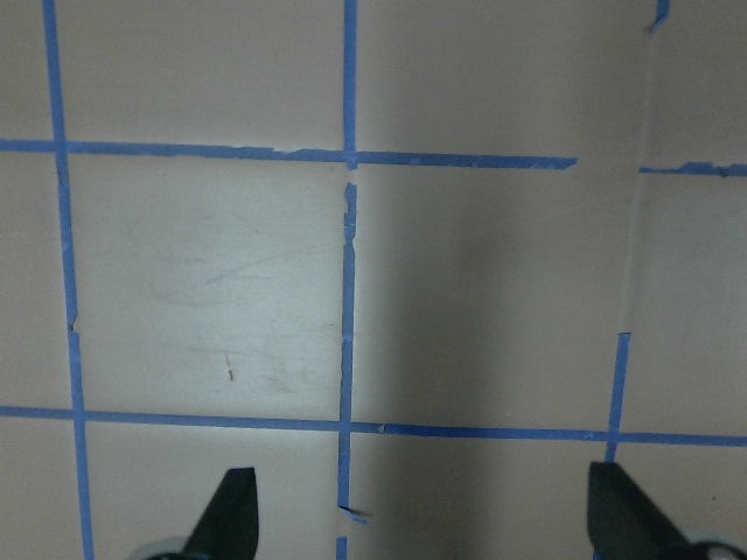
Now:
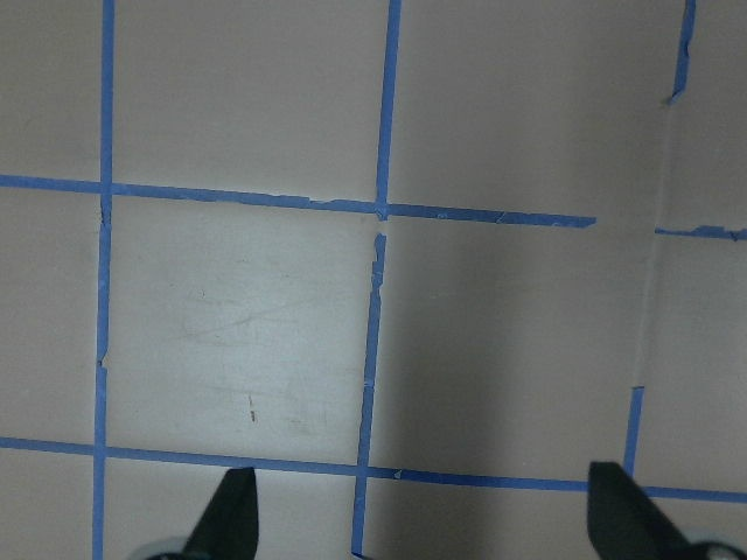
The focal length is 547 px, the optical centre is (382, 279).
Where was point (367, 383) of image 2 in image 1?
[345, 338]
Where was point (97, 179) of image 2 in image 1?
[50, 137]
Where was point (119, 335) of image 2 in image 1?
[88, 299]
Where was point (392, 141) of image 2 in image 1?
[359, 83]
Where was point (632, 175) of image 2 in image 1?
[614, 110]
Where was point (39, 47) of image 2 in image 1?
out of view
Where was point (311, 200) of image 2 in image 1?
[275, 150]
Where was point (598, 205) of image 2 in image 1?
[579, 144]
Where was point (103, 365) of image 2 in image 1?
[74, 330]
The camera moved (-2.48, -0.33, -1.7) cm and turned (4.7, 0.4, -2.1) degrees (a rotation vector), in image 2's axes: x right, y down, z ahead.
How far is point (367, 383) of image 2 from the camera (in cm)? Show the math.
Match in image 1: (345, 338)
Lens distortion: small
With the camera's turn undone = (345, 338) rotated by (-4.7, -0.4, 2.1) degrees = (338, 382)
Parallax in x = 338 - 367 = -29 px
Pixels from centre = 338 - 382 = -44 px
Depth = (focal length * move right - pixels from centre * move ahead) / parallax = (547 * (-2.48) - (-44) * (-1.7)) / (-29) = (-1356.56 - 74.8) / (-29) = -1431.36 / (-29) = 49.4 cm
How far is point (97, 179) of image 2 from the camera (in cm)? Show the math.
Match in image 1: (50, 137)
Lens distortion: small
With the camera's turn undone = (50, 137) rotated by (-4.7, -0.4, 2.1) degrees = (56, 172)
Parallax in x = 56 - 97 = -41 px
Pixels from centre = 56 - 382 = -326 px
Depth = (focal length * move right - pixels from centre * move ahead) / parallax = (547 * (-2.48) - (-326) * (-1.7)) / (-41) = (-1356.56 - 554.2) / (-41) = -1910.76 / (-41) = 46.6 cm
